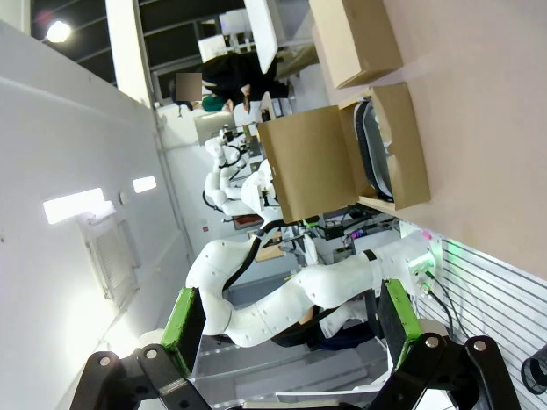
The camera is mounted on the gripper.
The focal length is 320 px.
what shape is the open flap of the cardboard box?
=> it's roughly rectangular.
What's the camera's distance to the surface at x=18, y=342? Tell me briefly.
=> I'd say 1.27 m.
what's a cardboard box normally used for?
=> packing, storing or shipping things
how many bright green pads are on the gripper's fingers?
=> two pads
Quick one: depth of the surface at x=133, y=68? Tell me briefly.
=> It's about 4.72 m away.
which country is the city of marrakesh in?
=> marrakesh is in morocco.
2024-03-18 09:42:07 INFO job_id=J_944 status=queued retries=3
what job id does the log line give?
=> the job id is J_944.
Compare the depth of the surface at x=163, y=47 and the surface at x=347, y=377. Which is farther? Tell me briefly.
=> Farther: the surface at x=163, y=47
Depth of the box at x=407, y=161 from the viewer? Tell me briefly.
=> It's roughly 0.57 m from the lens.
